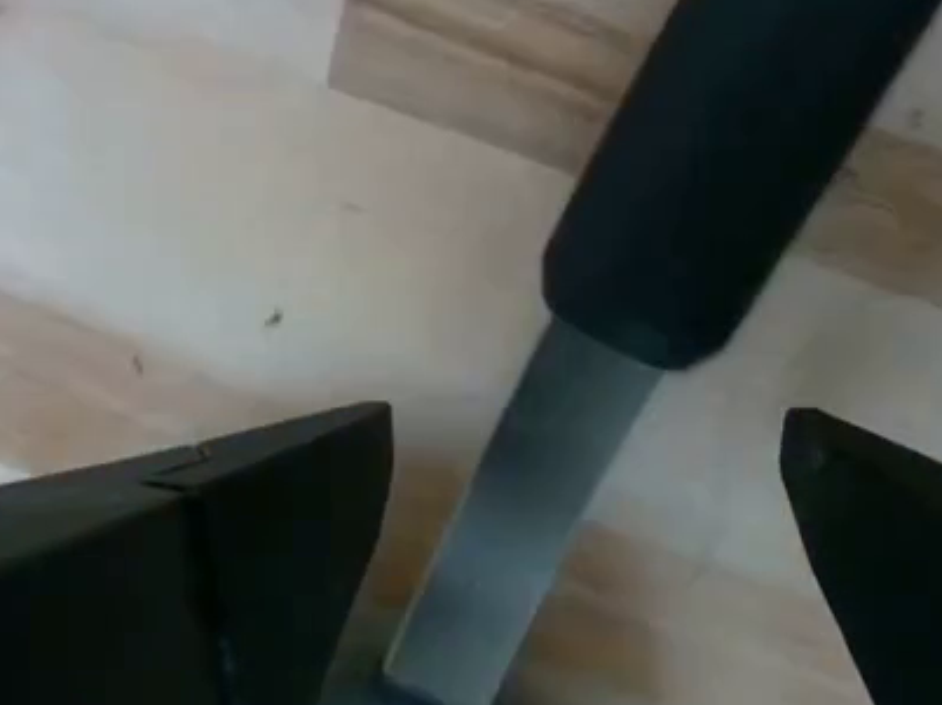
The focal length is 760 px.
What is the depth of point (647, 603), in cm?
12.8
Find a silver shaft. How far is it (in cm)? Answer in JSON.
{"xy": [577, 401], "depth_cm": 11.1}
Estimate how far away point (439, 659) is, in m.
0.132
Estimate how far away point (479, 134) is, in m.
0.100
